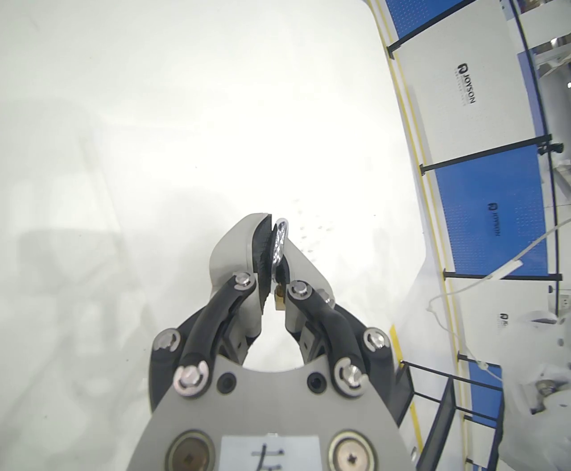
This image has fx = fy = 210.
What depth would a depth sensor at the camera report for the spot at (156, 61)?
Approximately 14.3 cm
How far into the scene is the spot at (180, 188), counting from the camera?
Approximately 15.1 cm
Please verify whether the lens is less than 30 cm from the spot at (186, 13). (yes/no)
Yes
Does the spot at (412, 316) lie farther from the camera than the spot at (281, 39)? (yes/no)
Yes
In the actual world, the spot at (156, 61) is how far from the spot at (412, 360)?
Approximately 287.2 cm
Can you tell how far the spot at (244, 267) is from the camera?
Approximately 10.6 cm
